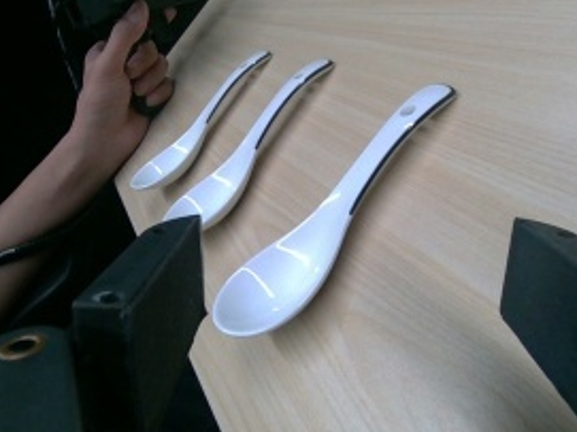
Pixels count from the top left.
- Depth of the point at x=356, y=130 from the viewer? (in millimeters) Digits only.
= 222
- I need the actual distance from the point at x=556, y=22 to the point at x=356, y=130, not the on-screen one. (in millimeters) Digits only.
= 92
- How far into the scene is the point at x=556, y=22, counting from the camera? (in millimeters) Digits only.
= 170
